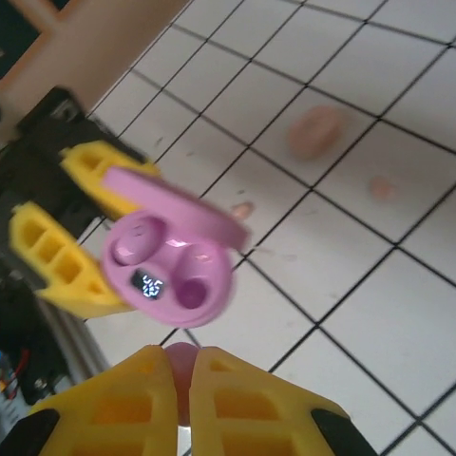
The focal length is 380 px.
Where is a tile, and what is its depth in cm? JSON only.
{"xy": [407, 323], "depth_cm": 30.7}
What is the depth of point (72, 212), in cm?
19.8
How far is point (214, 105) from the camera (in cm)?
50.8
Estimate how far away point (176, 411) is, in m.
0.064
